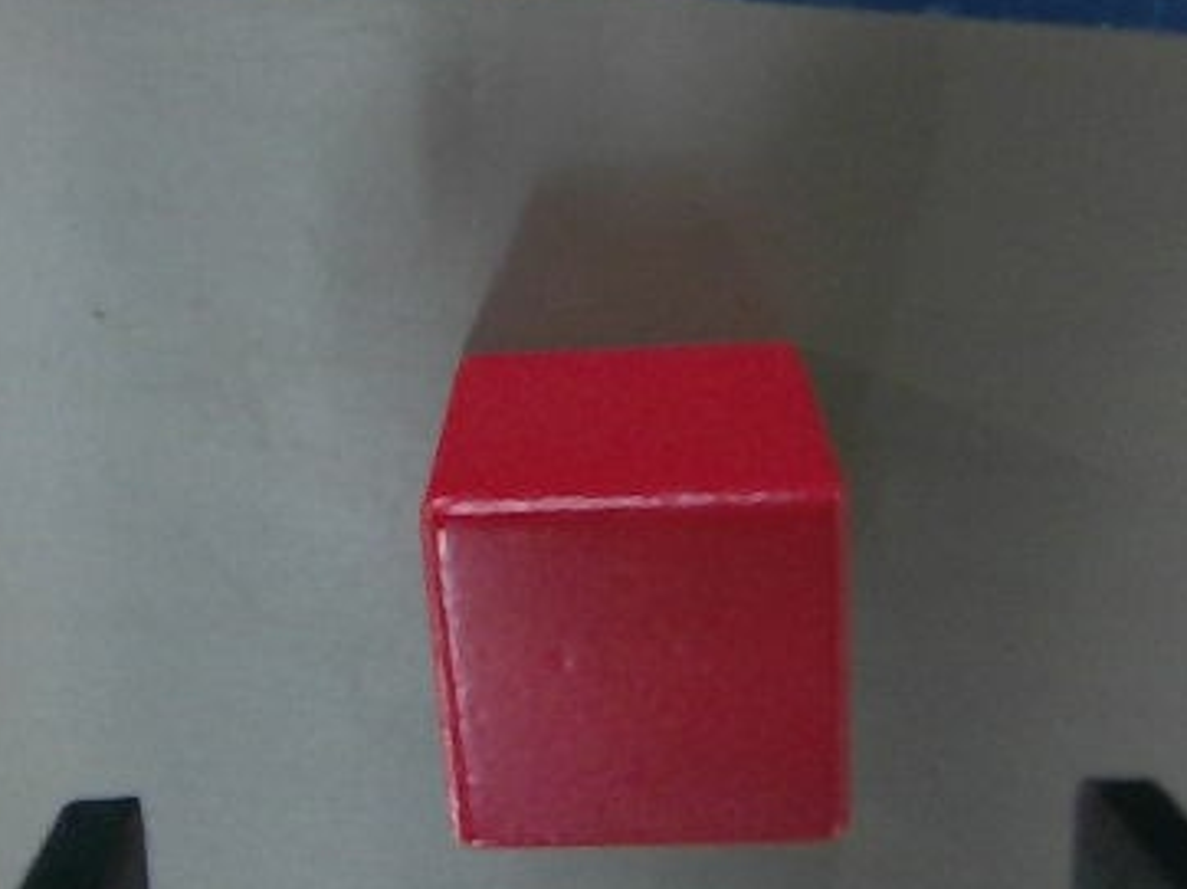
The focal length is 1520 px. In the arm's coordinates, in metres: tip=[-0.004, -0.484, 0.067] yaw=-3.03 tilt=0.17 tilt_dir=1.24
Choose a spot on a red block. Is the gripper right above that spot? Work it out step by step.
Red block: pixel (637, 503)
Going straight down, the gripper lands at: (599, 713)
Gap right in the image ≈ 0.005 m
Gap up in the image ≈ 0.027 m
Image right, in the arm's axes = (cos(yaw), sin(yaw)) = (cos(-3.03), sin(-3.03)) = (-0.994, -0.111)
Image up, in the arm's axes = (-sin(yaw), cos(yaw)) = (0.111, -0.994)
Move = gap right · image right + gap up · image up = 0.005 · (-0.994, -0.111) + 0.027 · (0.111, -0.994) = (-0.002, -0.027) m
New position = tip + move = (-0.004, -0.484) + (-0.002, -0.027) = (-0.006, -0.511) m
Distance to move = √((-0.002)² + (-0.027)²) = 0.027 m
Lined up (within 0.02 m)? 0.027 ≥ 0.02, so no
